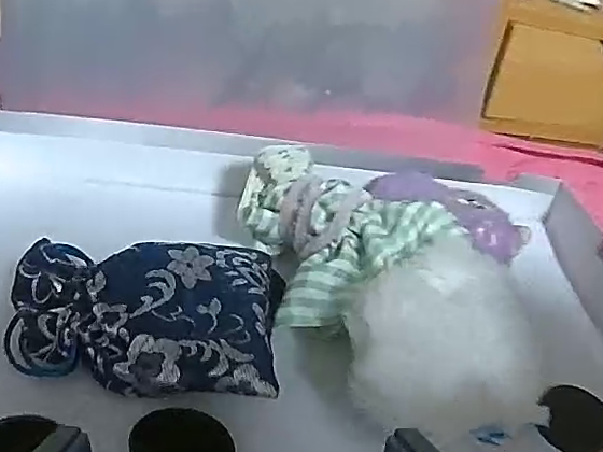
Question: How long is it, the navy floral drawstring pouch in centimeters? Use a full sentence.
Answer: In the real world, the longest dimension of the navy floral drawstring pouch is about 8.6 cm.

Question: What is the direct line distance between the navy floral drawstring pouch seen at (x=158, y=316) and the round black disc seen at (x=583, y=424) in centimeters? Use a full sentence.
Answer: The 3D distance between the navy floral drawstring pouch seen at (x=158, y=316) and the round black disc seen at (x=583, y=424) comes to 17.1 cm.

Question: Range to the round black disc seen at (x=583, y=424) in centimeters? Use a full sentence.
Answer: Seen from the camera, the round black disc seen at (x=583, y=424) lies at a depth of 29.2 cm.

